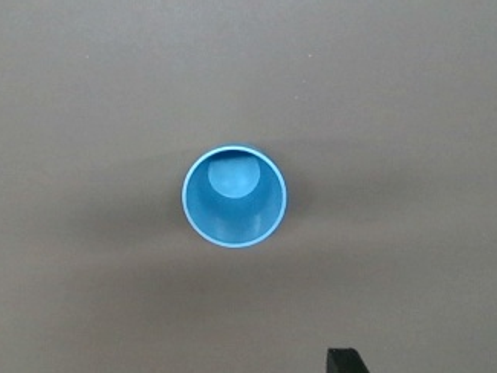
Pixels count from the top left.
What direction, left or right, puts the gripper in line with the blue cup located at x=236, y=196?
Right.
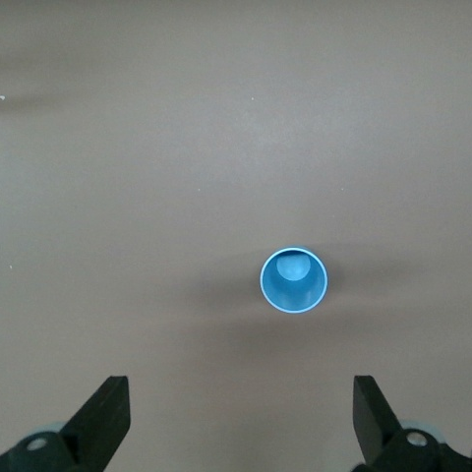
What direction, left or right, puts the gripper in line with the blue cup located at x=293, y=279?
Right.
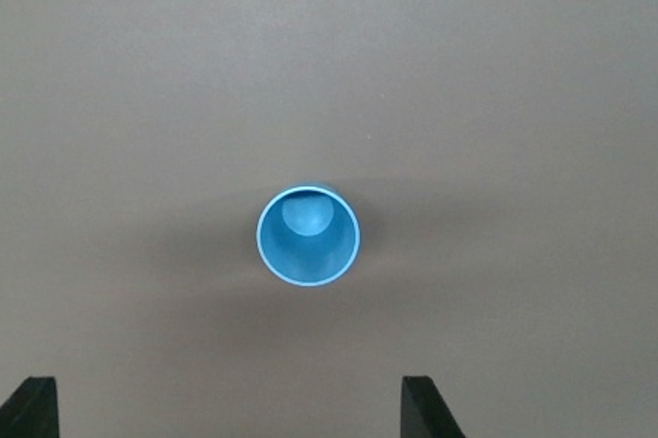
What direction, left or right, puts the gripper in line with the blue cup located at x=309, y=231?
Right.
